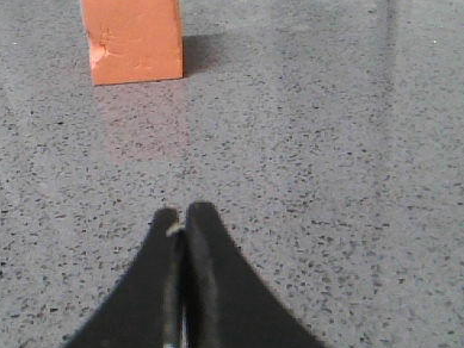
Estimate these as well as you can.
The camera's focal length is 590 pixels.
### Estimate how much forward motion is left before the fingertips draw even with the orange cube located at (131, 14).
26.2 centimeters from the fingertips.

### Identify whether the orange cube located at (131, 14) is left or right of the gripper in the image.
The answer is left.

